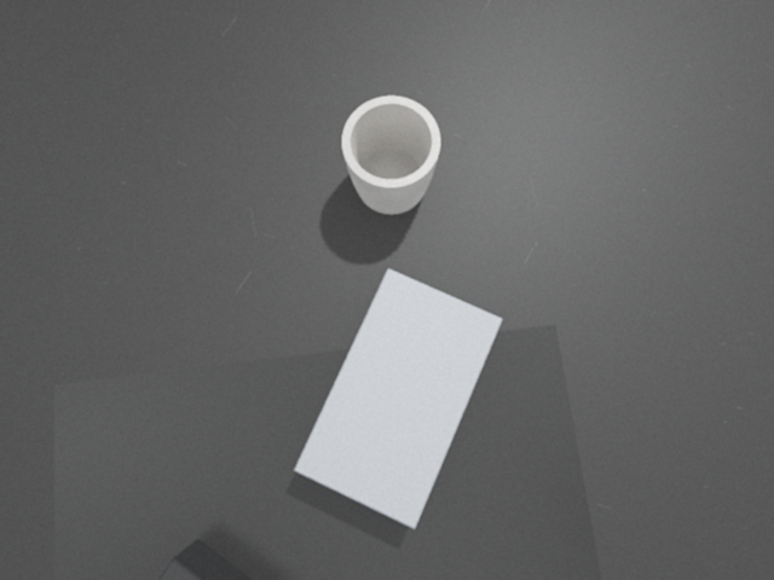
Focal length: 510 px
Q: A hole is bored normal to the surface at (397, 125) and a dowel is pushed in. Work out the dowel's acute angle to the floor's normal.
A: 87 deg.
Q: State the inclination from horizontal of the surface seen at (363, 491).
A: 0 deg.
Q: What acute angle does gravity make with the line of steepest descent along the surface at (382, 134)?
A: 5 deg.
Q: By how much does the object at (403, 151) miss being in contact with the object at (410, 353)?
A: 3.3 cm.
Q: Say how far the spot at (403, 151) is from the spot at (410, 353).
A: 11.1 cm.
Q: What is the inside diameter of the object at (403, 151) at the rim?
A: 3.7 cm.
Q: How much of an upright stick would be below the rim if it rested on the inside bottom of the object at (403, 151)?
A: 4.1 cm.
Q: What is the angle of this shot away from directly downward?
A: 10 deg.
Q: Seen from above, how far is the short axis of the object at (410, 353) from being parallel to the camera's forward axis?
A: 66 deg.
